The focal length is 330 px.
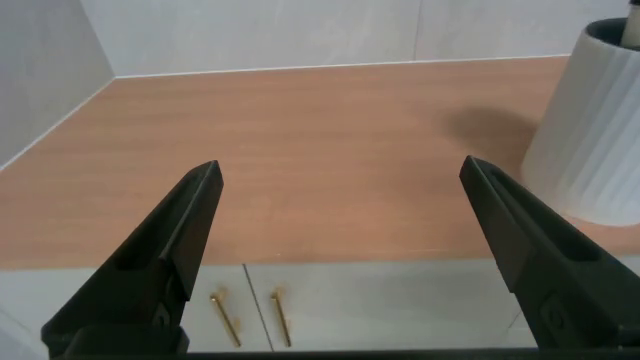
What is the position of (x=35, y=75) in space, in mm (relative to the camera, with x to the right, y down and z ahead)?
(-551, -205, 609)

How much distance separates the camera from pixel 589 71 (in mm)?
338

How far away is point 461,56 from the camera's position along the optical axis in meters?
0.824

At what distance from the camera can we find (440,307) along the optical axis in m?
0.470

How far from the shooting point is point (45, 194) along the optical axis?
463 mm

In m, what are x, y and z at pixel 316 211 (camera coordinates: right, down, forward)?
(-0.005, 0.038, 0.419)

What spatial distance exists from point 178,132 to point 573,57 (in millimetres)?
597

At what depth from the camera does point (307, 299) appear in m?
0.436

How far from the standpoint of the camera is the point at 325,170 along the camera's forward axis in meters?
0.487

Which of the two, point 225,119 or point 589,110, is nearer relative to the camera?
point 589,110

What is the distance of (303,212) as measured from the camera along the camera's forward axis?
41.8cm

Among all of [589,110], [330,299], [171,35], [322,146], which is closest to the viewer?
[589,110]

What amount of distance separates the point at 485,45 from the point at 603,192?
0.575 metres

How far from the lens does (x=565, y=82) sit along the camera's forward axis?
1.216 feet

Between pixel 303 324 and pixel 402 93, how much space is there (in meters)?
0.505

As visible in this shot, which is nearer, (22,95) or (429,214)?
(429,214)

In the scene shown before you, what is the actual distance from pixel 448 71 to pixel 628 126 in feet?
1.691

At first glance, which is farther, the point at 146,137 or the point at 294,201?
the point at 146,137

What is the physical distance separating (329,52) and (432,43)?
259 mm

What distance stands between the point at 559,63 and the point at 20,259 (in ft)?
3.671

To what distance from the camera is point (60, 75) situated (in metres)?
0.664

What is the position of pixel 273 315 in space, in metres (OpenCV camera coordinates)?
(-0.069, 0.194, 0.465)

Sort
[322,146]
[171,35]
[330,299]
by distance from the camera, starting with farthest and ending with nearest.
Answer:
[171,35] > [322,146] > [330,299]
